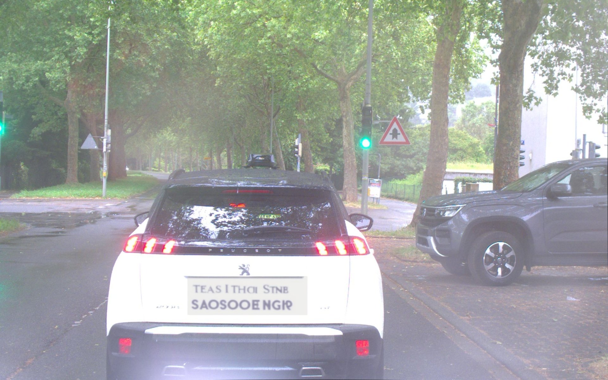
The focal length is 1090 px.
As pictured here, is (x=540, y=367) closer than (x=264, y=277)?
No

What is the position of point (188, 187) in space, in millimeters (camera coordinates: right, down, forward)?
(-667, 11, 6394)

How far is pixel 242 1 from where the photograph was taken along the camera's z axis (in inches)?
1796

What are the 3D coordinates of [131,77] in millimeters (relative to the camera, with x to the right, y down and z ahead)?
(-8991, -5699, 57138)

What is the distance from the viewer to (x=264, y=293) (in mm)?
6372

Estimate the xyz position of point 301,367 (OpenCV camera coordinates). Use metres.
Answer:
(0.00, 1.04, 6.26)

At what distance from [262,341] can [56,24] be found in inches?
2326

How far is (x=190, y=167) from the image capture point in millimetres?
6343

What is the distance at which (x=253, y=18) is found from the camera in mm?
48383

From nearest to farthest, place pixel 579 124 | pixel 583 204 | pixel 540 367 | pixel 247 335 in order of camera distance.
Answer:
pixel 247 335, pixel 540 367, pixel 583 204, pixel 579 124

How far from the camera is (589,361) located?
9059 mm

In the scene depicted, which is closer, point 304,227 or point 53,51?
point 304,227

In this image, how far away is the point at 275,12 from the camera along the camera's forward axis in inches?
1961

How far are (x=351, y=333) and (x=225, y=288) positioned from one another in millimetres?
788

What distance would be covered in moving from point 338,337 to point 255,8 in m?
39.6

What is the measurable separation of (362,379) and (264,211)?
3.71 ft

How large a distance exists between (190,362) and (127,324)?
458 millimetres

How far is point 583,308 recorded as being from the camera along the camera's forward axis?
12786mm

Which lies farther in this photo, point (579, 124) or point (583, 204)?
point (579, 124)

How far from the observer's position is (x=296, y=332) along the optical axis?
6.35 m

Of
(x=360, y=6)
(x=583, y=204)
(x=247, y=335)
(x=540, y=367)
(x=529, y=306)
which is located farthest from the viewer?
(x=360, y=6)

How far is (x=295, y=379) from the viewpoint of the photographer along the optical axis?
20.7 ft

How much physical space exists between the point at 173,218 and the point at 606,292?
9591mm
